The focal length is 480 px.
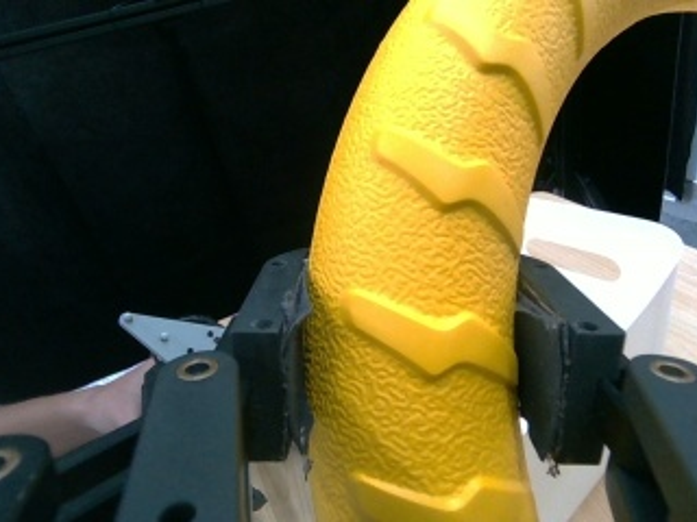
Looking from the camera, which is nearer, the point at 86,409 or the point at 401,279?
the point at 401,279

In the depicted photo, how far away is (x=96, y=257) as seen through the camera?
127.2cm

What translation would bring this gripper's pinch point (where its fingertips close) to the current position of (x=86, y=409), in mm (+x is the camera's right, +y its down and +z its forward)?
(-242, 124, 308)

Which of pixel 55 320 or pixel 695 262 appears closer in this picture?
pixel 695 262

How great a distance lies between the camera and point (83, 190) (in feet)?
3.908

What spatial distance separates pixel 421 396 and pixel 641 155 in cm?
149.1

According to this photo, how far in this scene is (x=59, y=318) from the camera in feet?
4.296

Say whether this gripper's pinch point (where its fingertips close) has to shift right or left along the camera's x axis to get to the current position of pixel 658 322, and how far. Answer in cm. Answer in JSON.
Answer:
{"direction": "right", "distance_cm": 17.9}

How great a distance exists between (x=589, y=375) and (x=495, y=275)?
0.021 metres

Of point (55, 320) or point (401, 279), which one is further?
point (55, 320)

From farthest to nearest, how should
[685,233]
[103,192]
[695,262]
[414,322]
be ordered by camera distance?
[685,233] → [103,192] → [695,262] → [414,322]

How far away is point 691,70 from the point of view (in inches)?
57.76

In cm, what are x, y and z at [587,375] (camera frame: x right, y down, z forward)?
(3.8, 1.8, 7.3)

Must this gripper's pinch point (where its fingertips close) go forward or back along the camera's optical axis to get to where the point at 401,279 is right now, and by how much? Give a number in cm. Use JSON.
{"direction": "back", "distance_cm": 3.4}

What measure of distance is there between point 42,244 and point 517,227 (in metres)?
1.383

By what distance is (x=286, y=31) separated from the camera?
1.205 m

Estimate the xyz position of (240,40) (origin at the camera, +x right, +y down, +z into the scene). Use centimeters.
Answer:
(-26.5, -54.7, 117.5)

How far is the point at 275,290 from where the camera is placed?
0.288ft

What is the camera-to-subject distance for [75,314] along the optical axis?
1318 millimetres

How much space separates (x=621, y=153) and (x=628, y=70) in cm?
23.2

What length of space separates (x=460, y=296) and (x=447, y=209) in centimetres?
1.5

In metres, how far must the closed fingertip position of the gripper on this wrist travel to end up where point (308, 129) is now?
1.279

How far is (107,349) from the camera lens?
1.397 meters

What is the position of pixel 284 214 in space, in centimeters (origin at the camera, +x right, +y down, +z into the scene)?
(-18.8, -13.9, 141.3)

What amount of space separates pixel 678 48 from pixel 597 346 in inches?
54.27

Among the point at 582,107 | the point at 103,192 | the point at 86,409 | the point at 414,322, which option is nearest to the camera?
the point at 414,322

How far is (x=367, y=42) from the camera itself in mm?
1286
